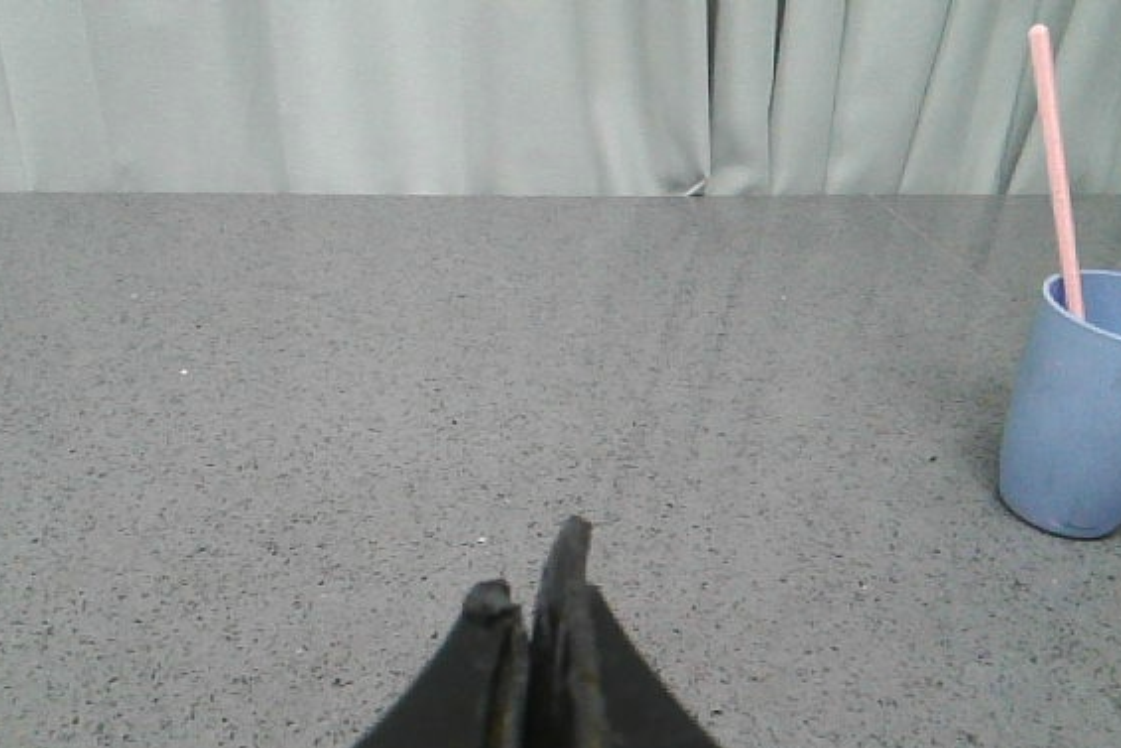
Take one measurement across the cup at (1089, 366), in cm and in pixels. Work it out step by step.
Real size ≈ 12.1 cm
Endpoints: (1089, 270), (1089, 536)
Apparent size = 536 − 270 = 266 px
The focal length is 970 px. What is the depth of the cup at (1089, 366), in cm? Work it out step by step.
Distance from the camera = focal length × real size / apparent size = 970 × 12.1 / 266 = 44.1 cm
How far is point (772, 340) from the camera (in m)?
0.608
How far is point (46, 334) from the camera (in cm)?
56.0
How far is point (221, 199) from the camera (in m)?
0.754
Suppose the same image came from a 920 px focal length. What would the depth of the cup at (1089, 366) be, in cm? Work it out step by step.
Distance from the camera = focal length × real size / apparent size = 920 × 12.1 / 266 = 41.8 cm
